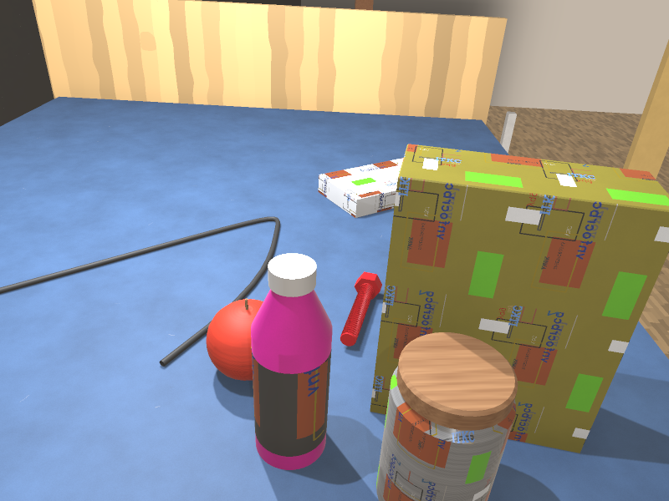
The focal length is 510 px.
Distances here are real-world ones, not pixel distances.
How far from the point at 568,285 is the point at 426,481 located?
152 mm

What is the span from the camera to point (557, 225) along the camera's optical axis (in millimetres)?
313

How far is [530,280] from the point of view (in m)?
0.34

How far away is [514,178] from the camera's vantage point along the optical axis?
0.33 m

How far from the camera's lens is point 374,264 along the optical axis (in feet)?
2.05

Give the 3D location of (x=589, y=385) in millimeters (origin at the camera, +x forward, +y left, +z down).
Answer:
(365, -182, 96)

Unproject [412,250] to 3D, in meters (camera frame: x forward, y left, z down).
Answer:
(0.342, -0.052, 0.000)

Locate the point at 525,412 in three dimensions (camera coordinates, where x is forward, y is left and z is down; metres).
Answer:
(0.390, -0.145, 0.124)

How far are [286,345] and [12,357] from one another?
0.973 feet

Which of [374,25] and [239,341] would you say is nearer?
[239,341]

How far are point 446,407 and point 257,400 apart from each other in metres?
0.14

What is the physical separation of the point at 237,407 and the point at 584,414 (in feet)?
0.88

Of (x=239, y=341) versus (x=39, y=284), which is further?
(x=39, y=284)

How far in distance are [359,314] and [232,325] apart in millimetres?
140

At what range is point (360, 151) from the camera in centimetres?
97.3

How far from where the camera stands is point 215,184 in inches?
31.86

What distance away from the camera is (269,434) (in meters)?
0.36

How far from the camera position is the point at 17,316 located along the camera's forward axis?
20.00 inches

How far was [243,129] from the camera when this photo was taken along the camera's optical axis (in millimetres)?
1051

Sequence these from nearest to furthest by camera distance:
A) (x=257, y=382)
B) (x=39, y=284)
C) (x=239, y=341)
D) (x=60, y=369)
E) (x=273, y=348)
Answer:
(x=273, y=348) → (x=257, y=382) → (x=239, y=341) → (x=60, y=369) → (x=39, y=284)

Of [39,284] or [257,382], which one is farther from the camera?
[39,284]

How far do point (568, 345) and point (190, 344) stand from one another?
0.32 metres

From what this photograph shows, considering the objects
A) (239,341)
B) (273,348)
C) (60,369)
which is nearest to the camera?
(273,348)
